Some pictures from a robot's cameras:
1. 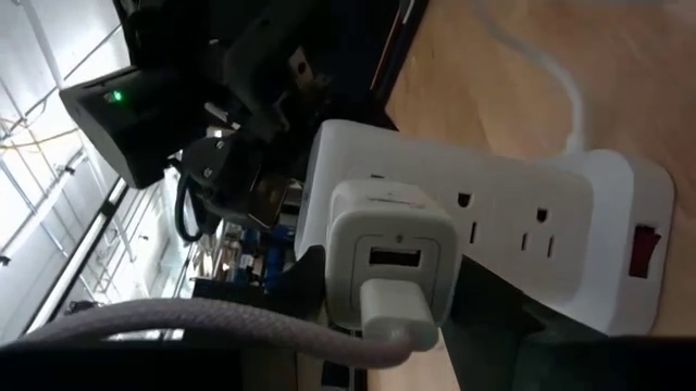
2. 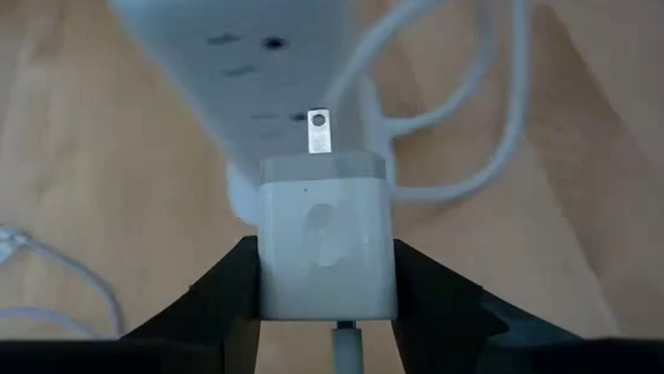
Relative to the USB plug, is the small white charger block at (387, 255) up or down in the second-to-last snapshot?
up
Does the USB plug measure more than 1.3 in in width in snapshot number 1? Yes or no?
no
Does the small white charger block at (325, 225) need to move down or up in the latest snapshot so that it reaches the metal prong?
up
